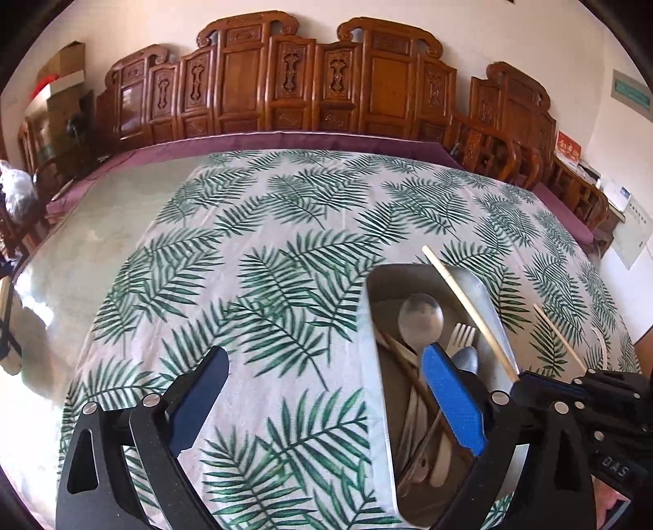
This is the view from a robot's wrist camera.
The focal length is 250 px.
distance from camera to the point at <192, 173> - 448mm.
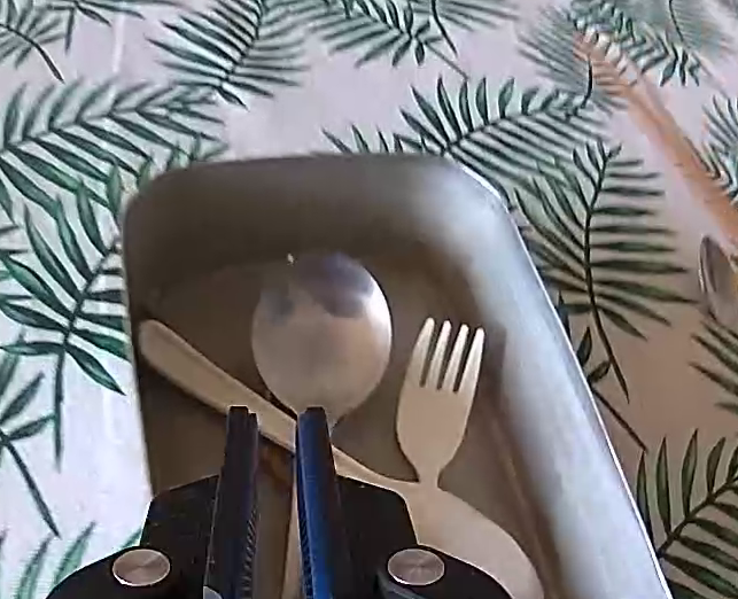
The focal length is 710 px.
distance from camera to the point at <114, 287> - 239mm.
